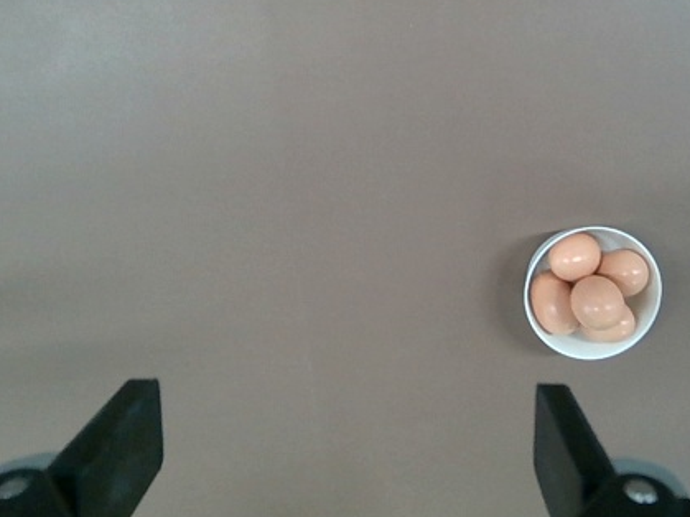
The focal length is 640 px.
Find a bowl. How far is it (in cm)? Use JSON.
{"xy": [573, 344], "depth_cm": 55.0}
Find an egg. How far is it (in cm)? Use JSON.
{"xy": [577, 254], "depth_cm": 53.7}
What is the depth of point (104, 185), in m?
0.575
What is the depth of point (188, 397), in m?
0.602
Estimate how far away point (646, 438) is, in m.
0.607
